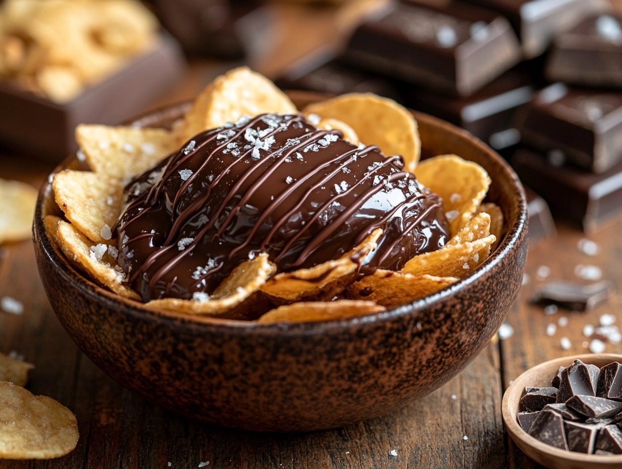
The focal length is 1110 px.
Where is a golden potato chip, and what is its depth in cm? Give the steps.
Position in the image: (224, 291)
Edges: (150, 307), (275, 268)
Apparent span = √((275 − 150)² + (307 − 268)²) = 131 px
Real span ≈ 4.0 cm
Depth = focal length × real span / apparent span = 1110 × 4.0 / 131 = 33.9 cm
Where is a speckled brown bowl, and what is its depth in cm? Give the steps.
Position in the image: (295, 353)
Edges: (90, 356), (515, 296)
Apparent span = √((515 − 90)² + (356 − 296)²) = 429 px
Real span ≈ 13.2 cm
Depth = focal length × real span / apparent span = 1110 × 13.2 / 429 = 34.2 cm
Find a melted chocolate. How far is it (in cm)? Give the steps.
Position in the image: (270, 206)
Edges: (118, 222), (434, 194)
Apparent span = √((434 − 118)² + (222 − 194)²) = 317 px
Real span ≈ 10.4 cm
Depth = focal length × real span / apparent span = 1110 × 10.4 / 317 = 36.4 cm
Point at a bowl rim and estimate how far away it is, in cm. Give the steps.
Position in the image: (316, 325)
Edges: (59, 269), (525, 239)
Apparent span = √((525 − 59)² + (269 − 239)²) = 467 px
Real span ≈ 14.4 cm
Depth = focal length × real span / apparent span = 1110 × 14.4 / 467 = 34.2 cm
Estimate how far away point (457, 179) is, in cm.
40.8
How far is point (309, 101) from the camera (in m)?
0.463
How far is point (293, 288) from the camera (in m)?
0.343
